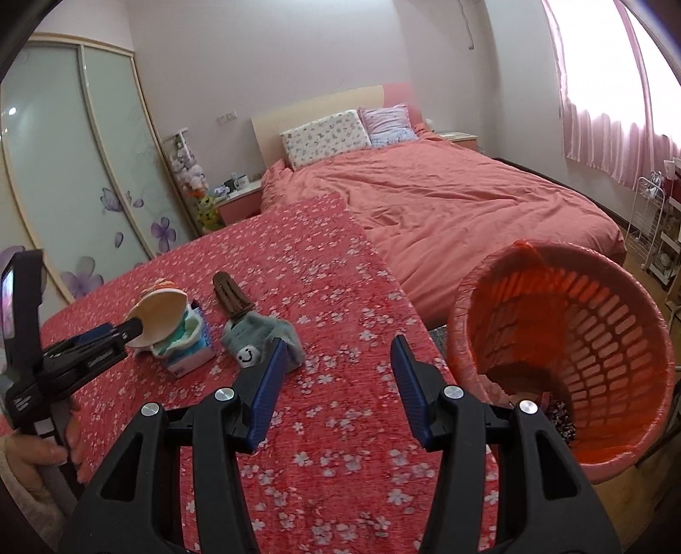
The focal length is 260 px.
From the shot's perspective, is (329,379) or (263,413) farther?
(329,379)

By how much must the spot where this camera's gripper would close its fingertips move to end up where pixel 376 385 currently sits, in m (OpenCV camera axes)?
(0.023, 0.036, 0.037)

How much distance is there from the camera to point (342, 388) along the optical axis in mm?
171

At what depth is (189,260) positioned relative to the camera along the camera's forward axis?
1.344 feet

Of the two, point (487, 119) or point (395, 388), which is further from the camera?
point (487, 119)

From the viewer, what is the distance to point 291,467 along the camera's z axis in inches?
5.10

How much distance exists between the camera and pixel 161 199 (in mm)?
1628

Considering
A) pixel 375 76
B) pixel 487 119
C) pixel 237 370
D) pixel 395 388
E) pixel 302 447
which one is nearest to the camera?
pixel 302 447

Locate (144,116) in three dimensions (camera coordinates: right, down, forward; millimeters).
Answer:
(-1621, -1325, 1394)

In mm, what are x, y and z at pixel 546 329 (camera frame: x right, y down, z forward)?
(286, 72, 278)

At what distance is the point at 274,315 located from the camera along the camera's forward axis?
0.248 meters

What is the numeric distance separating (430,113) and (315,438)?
2.631 m

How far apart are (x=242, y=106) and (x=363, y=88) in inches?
39.47

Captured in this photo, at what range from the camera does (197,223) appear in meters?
2.096

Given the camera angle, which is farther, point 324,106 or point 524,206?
point 324,106

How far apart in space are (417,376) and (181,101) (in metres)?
2.456

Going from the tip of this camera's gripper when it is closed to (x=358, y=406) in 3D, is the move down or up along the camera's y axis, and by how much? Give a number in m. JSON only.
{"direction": "down", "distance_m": 0.048}

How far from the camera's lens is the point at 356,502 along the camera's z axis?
10.6 centimetres

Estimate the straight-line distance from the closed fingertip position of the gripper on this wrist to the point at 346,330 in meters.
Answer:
0.084

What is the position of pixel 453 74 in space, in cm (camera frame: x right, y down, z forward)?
(108.7, -196.0, 179.9)

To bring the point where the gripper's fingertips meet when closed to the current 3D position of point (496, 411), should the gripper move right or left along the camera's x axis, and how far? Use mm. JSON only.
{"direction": "right", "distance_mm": 52}

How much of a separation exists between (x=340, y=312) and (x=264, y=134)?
204.0 cm

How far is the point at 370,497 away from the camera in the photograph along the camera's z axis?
106 millimetres

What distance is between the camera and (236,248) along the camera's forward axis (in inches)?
15.59

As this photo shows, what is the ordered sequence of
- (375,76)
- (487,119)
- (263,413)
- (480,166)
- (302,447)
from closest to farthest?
(263,413), (302,447), (480,166), (375,76), (487,119)

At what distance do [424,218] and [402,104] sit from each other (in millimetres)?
1671
